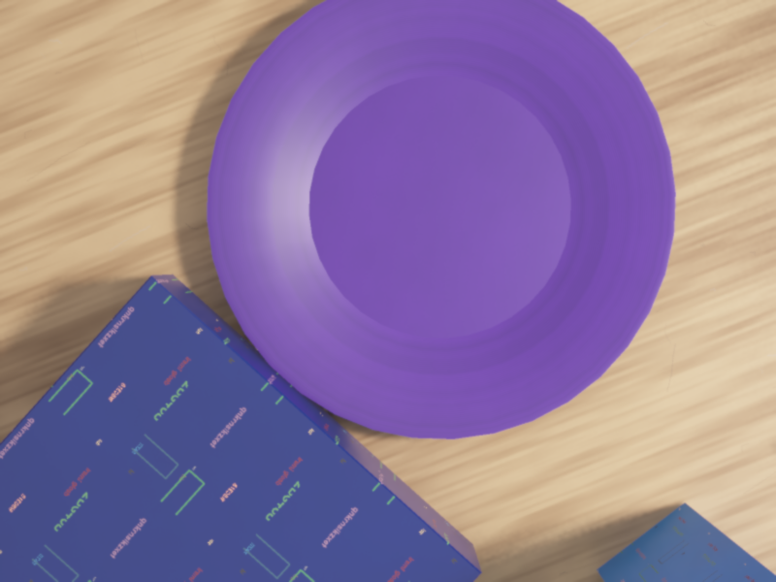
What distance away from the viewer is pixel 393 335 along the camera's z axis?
57.6 centimetres

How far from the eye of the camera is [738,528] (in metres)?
0.583

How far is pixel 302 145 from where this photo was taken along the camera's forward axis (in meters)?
0.571

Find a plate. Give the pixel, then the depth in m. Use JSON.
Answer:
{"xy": [441, 210], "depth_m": 0.575}

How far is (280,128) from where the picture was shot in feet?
1.857

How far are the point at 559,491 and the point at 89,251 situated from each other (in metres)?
0.274

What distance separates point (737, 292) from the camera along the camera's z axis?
22.84 inches

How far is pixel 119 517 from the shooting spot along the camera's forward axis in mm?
528

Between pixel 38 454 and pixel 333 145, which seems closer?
pixel 38 454

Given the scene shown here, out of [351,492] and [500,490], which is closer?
[351,492]

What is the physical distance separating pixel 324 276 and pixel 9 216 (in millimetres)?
167

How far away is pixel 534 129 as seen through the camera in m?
0.574

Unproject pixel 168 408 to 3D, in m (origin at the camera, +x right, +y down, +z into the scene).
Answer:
(-0.104, 0.056, 0.526)

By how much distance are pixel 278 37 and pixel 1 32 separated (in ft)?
0.481

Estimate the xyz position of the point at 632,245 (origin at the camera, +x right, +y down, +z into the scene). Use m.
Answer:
(0.124, -0.023, 0.565)

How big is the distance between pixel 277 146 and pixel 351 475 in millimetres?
170

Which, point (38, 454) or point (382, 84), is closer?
point (38, 454)

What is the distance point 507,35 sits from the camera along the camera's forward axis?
564mm
